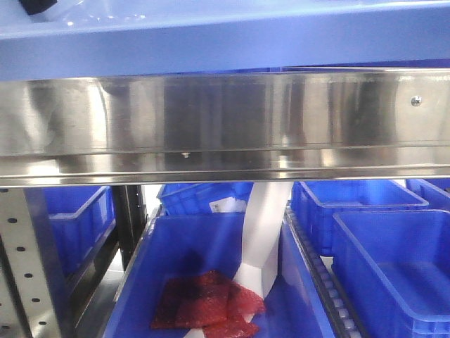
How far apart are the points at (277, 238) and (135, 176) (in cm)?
59.7
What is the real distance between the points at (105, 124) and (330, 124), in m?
0.202
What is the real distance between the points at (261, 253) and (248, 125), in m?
0.660
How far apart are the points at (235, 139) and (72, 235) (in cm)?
80.7
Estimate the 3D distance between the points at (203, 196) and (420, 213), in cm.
60.3
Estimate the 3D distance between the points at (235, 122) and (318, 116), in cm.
7.4
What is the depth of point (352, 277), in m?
0.854
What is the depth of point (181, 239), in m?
0.941
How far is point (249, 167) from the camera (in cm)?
35.5
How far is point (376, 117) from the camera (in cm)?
31.4
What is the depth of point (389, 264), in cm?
97.4
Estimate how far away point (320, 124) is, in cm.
31.2
